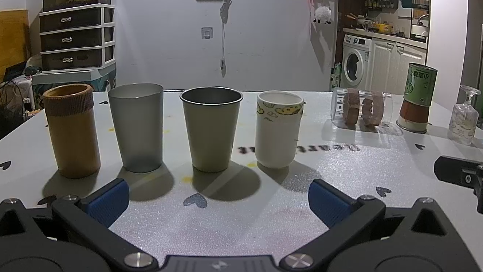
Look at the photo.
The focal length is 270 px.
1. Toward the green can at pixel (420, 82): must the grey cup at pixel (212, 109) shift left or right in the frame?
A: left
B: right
B
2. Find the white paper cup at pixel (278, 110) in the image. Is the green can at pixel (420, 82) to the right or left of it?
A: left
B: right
B
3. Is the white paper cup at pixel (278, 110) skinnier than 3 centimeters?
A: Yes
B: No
B
